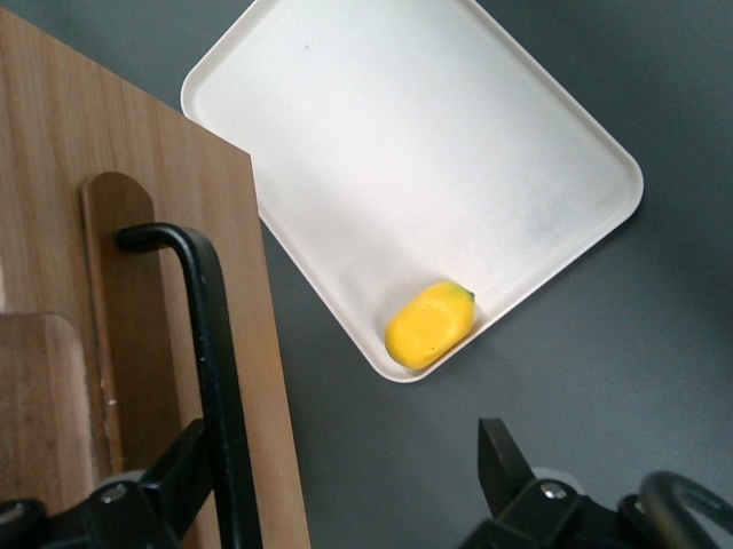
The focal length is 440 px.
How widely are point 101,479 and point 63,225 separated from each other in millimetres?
79

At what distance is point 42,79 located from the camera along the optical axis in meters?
0.146

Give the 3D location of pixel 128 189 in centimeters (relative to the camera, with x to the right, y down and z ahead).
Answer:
(-9.1, -3.2, 16.4)

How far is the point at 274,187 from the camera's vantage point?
42.7 cm

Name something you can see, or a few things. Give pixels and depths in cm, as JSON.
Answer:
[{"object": "handle", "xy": [214, 379], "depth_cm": 13.0}]

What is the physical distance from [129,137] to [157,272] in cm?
5.8

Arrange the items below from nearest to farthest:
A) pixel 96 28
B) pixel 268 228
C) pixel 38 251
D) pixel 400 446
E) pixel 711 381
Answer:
pixel 38 251 < pixel 711 381 < pixel 400 446 < pixel 268 228 < pixel 96 28

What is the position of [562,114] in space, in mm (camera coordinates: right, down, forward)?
(155, -130, 356)

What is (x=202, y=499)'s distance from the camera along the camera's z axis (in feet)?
0.419

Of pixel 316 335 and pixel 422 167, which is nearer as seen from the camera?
pixel 422 167

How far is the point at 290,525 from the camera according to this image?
0.210 metres

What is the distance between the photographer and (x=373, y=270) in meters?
0.399

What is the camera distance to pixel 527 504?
0.091 meters

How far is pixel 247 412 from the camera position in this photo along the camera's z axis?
202 millimetres

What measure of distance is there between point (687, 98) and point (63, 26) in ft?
2.099

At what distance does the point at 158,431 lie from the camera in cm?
15.0

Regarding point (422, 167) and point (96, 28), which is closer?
point (422, 167)

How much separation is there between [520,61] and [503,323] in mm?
220
